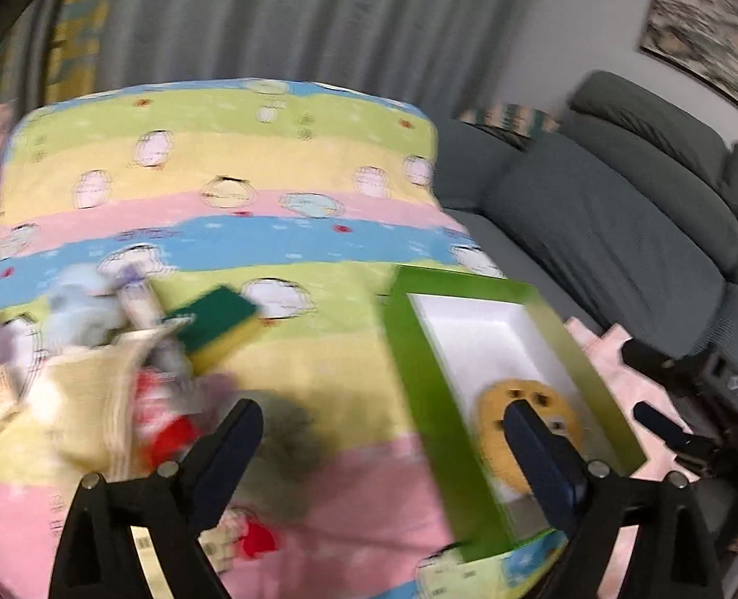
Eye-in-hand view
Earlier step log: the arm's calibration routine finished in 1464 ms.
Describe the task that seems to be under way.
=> Probably putting small items into a box
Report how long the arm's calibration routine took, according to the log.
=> 1464 ms
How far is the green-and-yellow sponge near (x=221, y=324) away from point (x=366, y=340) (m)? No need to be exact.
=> 0.15m
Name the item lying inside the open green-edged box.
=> A round, tan, cookie-like object with dark spots is in the box.
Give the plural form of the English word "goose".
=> Geese
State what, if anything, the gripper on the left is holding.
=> The left gripper does not appear to be holding anything.
